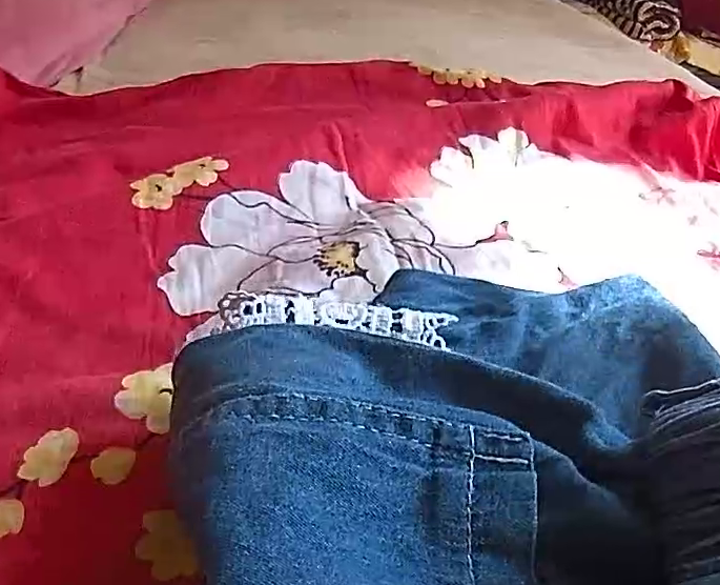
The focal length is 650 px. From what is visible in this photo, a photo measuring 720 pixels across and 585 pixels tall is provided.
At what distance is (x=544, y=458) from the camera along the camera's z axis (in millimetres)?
137

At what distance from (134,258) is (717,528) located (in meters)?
0.236

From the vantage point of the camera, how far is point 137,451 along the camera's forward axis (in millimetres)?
185

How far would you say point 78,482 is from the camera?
6.88 inches

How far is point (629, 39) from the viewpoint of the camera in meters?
1.061

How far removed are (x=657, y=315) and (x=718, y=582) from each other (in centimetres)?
12.9

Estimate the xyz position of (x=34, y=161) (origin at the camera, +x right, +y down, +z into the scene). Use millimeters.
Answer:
(-201, -91, 365)

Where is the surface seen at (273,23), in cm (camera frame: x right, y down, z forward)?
(-12.1, -38.8, 86.5)

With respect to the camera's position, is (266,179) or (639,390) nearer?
(639,390)

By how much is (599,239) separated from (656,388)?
0.138 metres

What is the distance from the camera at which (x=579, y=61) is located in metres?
0.813

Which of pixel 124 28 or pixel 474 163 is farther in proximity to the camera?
pixel 124 28

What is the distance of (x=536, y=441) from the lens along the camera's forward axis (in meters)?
0.144

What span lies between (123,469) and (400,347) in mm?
90

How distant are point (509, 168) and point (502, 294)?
0.534 feet

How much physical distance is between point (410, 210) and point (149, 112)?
8.93 inches

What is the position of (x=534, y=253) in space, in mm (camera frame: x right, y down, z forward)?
(79, -20, 289)

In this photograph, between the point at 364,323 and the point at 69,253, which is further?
the point at 69,253

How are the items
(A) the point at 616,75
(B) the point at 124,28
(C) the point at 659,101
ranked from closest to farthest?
(C) the point at 659,101 < (A) the point at 616,75 < (B) the point at 124,28

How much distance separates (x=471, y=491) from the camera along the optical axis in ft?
0.424

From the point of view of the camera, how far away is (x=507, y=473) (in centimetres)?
13.3

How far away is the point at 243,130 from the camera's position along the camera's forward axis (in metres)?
0.358

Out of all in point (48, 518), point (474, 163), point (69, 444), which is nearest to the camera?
point (48, 518)
